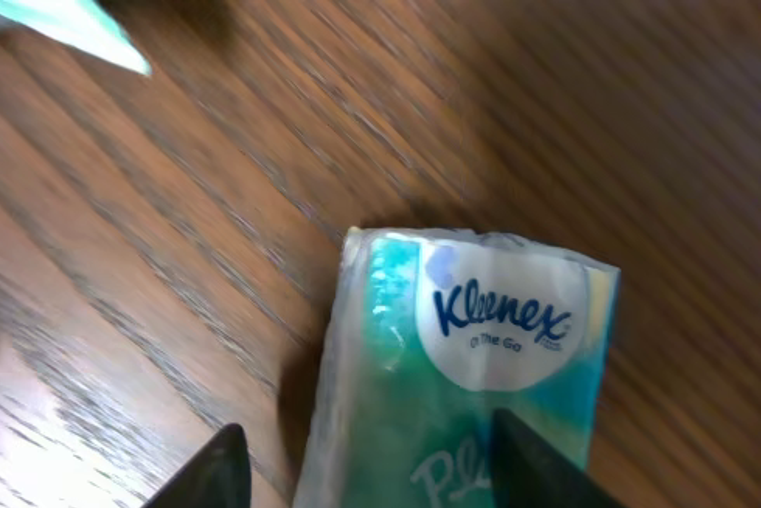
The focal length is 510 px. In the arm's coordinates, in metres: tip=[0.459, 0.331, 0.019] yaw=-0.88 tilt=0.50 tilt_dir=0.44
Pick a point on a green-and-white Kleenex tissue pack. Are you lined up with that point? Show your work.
Green-and-white Kleenex tissue pack: at (469, 327)
Spot straight below the gripper: (354, 462)
Offset right in the image ≈ 0.019 m
Offset up in the image ≈ 0.026 m
Image right, in the arm's axes = (cos(yaw), sin(yaw)) = (cos(-0.88), sin(-0.88)) = (0.637, -0.771)
Image up, in the arm's axes = (-sin(yaw), cos(yaw)) = (0.771, 0.637)
Move = offset right × image right + offset up × image up = 0.019 × (0.637, -0.771) + 0.026 × (0.771, 0.637) = (0.032, 0.002) m
New position = tip + move = (0.459, 0.331) + (0.032, 0.002) = (0.491, 0.333) m
Distance to move = √(0.032² + 0.002²) = 0.032 m
Lined up (within 0.02 m)? 0.032 ≥ 0.02, so no
